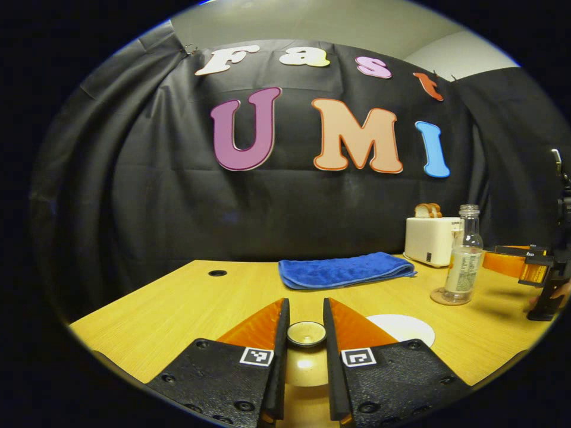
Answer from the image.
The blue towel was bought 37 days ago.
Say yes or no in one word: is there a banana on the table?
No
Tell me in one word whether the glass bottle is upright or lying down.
Upright
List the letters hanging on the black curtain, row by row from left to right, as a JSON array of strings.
["F", "a", "s", "t", "U", "M", "I"]
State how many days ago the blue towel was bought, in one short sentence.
The blue towel was bought 37 days ago.
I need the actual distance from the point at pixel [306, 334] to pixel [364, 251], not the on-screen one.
594 millimeters
